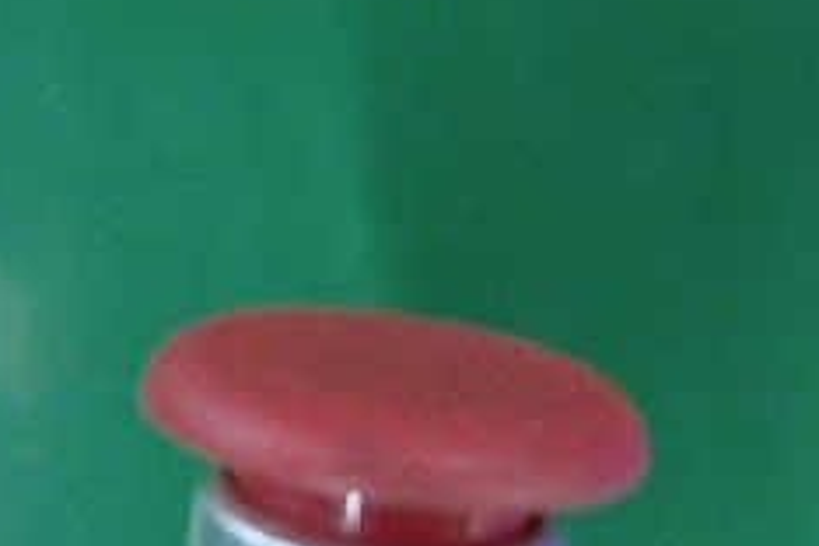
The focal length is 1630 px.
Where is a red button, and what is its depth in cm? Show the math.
Pixel: (383, 435)
Endpoints: (169, 434), (645, 434)
Size in pixels = 645 − 169 = 476 px
Real size ≈ 4.1 cm
Depth = focal length × real size ÷ size in pixels = 1630 × 4.1 ÷ 476 = 14.0 cm
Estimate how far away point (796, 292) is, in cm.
22.7
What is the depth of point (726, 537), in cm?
23.1
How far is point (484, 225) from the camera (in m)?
0.226
